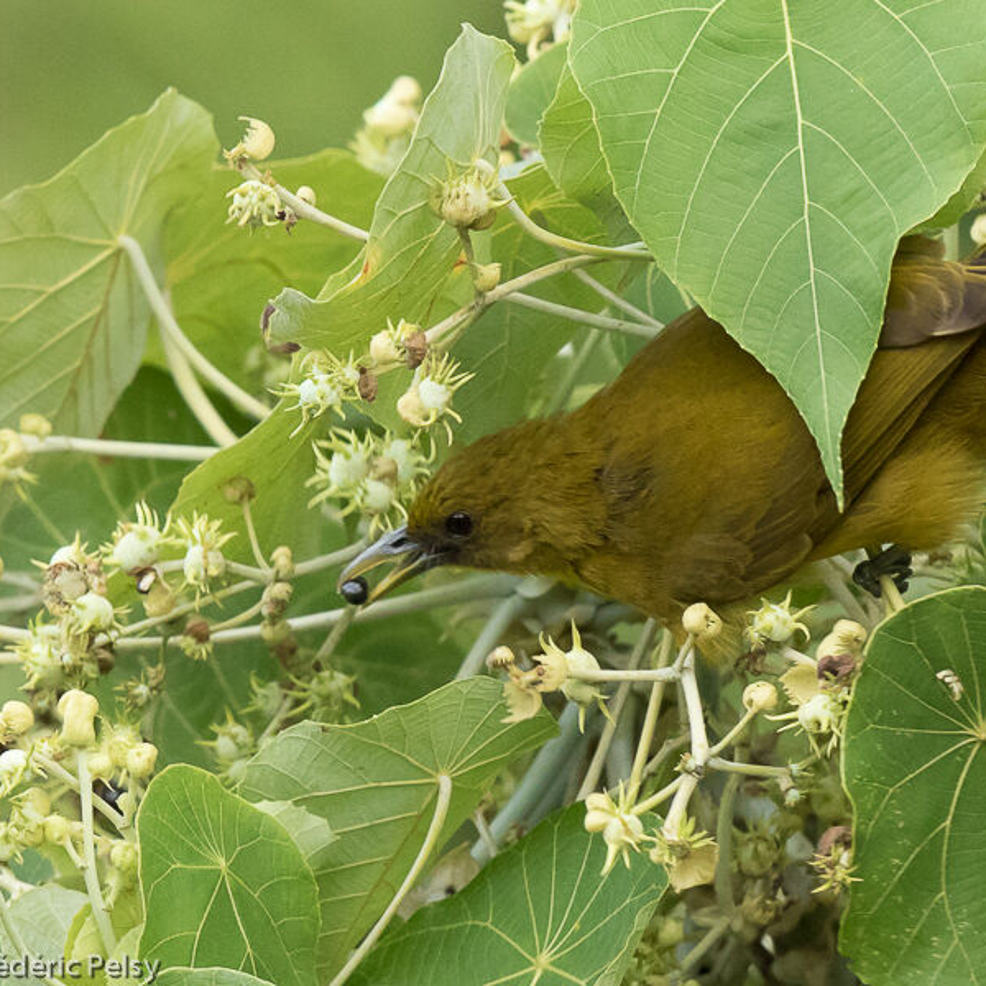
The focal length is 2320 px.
- How far apart, point to point, are the bird at x=912, y=418 and the stem at x=367, y=615?
- 10.7 centimeters.
